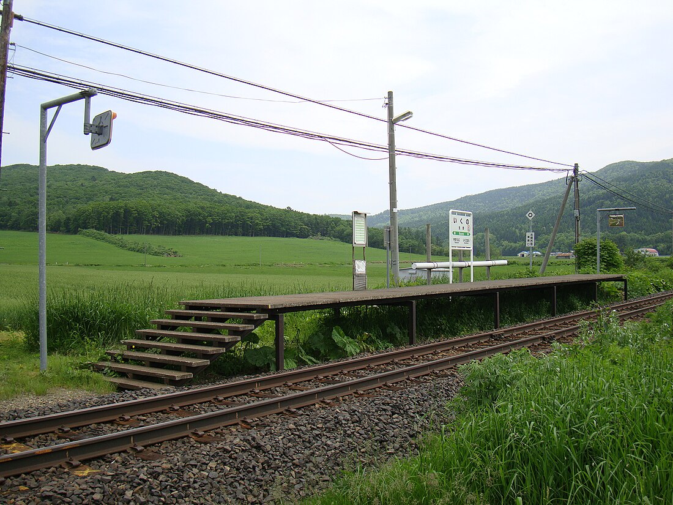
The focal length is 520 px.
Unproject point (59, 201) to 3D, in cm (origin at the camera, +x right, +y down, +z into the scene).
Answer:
(-2273, -422, 4297)

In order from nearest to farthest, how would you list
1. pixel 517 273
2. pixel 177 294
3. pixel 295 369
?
pixel 295 369 < pixel 177 294 < pixel 517 273

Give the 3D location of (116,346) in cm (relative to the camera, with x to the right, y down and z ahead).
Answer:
(-411, 175, 978)

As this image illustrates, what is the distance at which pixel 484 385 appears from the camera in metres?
5.44

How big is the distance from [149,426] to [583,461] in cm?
380

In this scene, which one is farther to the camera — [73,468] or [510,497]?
[73,468]

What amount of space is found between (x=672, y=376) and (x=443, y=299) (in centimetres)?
998

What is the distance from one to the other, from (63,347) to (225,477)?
7.10m

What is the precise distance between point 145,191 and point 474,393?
201 feet

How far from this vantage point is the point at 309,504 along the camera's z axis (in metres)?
3.81

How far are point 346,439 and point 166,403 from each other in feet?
7.88

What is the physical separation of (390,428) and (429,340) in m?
6.62

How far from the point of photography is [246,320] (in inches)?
330

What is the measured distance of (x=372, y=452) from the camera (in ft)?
16.2

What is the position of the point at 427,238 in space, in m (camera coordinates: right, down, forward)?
(3.64, -0.56, 20.83)

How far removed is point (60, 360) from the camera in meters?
8.69

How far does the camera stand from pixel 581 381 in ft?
14.9

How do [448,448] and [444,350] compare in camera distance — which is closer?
[448,448]

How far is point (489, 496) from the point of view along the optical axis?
341 cm

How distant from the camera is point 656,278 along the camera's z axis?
27547 millimetres

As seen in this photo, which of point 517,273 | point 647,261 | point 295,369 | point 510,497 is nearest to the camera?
point 510,497

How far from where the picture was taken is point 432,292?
12008 mm
